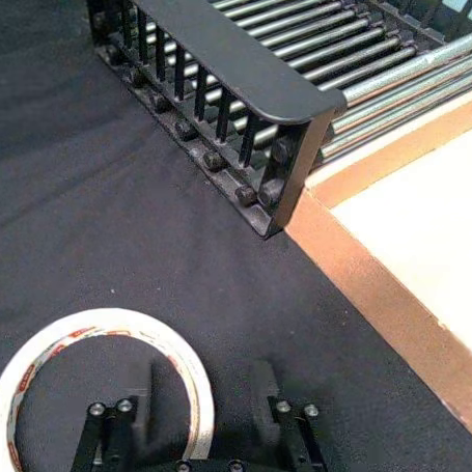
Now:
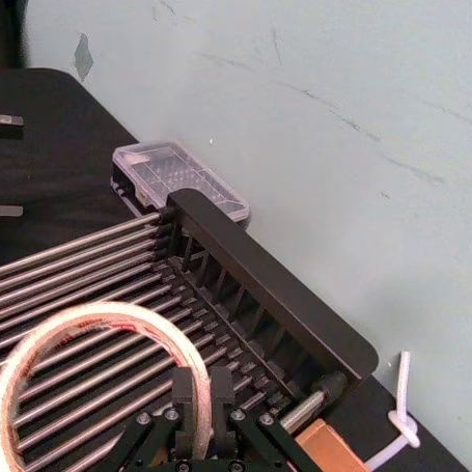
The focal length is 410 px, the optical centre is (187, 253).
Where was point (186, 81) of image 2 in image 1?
out of view
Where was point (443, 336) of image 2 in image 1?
out of view
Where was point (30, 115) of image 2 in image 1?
out of view
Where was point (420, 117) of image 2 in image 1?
out of view
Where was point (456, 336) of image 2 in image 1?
out of view
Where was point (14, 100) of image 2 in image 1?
out of view
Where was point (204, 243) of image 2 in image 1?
out of view
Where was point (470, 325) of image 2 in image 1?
out of view
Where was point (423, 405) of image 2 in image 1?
out of view
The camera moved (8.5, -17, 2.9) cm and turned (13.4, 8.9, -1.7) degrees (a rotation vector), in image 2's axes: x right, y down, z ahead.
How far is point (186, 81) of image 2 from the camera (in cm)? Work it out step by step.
In image 1: out of view, so can't triangulate
Estimated depth ~ 45.5 cm
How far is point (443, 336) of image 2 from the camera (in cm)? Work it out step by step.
In image 1: out of view, so can't triangulate
Estimated depth ~ 30.9 cm
